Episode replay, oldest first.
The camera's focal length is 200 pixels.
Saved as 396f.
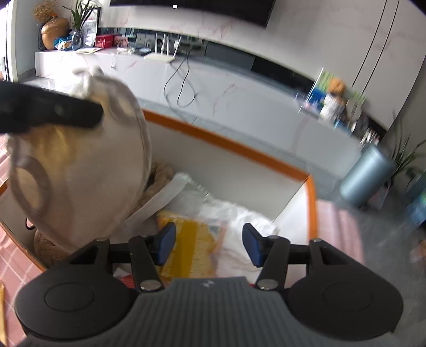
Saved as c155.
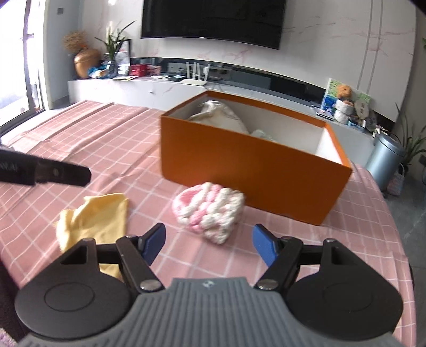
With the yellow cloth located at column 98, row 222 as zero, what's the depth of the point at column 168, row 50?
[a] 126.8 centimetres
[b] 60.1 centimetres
a
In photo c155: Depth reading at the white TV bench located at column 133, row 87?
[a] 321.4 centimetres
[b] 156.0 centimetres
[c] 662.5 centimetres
b
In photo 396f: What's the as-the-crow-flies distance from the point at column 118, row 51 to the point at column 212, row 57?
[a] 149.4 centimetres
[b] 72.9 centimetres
b
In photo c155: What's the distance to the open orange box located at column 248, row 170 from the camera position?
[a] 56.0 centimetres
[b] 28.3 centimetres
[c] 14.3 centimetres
b
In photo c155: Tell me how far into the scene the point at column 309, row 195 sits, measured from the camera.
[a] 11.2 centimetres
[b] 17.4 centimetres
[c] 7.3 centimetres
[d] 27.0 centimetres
d
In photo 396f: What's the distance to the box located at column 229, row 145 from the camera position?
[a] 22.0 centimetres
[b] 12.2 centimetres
a
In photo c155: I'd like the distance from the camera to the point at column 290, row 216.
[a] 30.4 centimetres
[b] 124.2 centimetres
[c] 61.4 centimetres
a
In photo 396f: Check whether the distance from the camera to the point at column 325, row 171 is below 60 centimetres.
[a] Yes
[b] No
b
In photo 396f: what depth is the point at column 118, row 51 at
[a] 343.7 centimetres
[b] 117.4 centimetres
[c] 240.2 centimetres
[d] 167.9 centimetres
b
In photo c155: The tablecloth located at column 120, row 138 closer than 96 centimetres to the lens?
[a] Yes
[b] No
a
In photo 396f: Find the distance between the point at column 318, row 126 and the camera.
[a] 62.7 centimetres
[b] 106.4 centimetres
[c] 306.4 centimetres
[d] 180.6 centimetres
b
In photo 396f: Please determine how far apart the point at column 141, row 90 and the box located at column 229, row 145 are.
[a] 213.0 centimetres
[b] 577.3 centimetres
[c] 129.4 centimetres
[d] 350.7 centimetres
c
